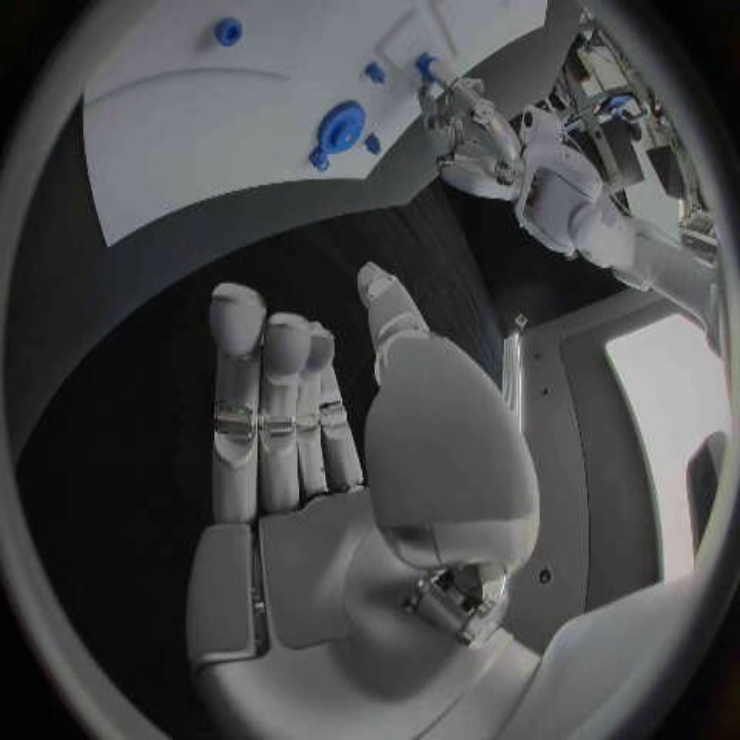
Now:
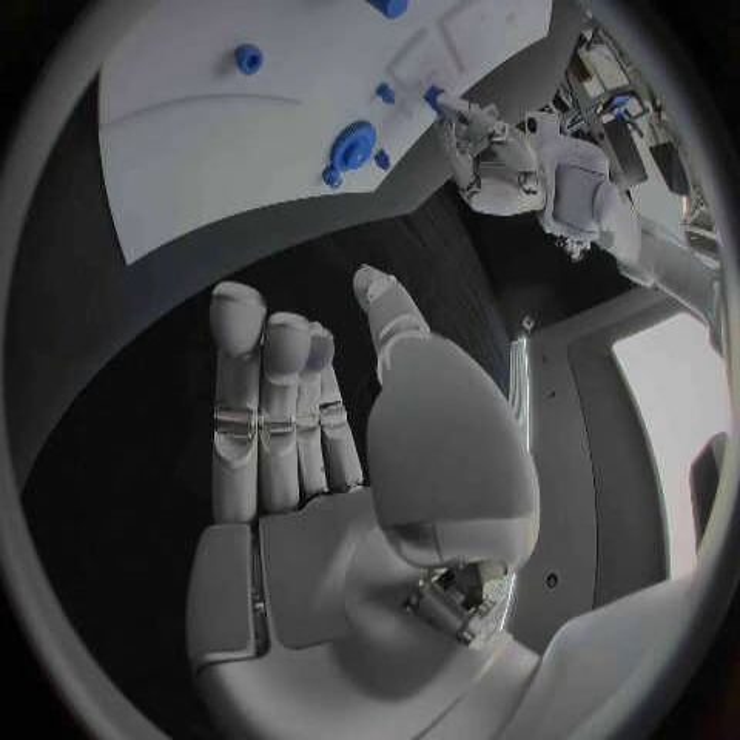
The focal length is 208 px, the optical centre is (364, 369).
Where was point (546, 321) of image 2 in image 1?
[539, 319]
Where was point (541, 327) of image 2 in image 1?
[534, 325]
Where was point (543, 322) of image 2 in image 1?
[536, 320]
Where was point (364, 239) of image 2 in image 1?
[357, 231]
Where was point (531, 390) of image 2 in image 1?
[523, 388]
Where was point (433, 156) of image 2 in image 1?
[427, 146]
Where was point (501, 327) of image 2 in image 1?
[494, 324]
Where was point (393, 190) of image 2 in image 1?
[385, 179]
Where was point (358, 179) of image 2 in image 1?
[347, 163]
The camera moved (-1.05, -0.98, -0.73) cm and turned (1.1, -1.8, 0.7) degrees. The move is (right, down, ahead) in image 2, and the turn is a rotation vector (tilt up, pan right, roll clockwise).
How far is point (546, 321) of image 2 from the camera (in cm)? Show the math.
Match in image 1: (539, 319)
Lens distortion: too large to triangulate
Estimated depth ≈ 211.5 cm
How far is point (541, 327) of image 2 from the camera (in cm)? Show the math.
Match in image 1: (534, 325)
Lens distortion: too large to triangulate
Estimated depth ≈ 217.9 cm
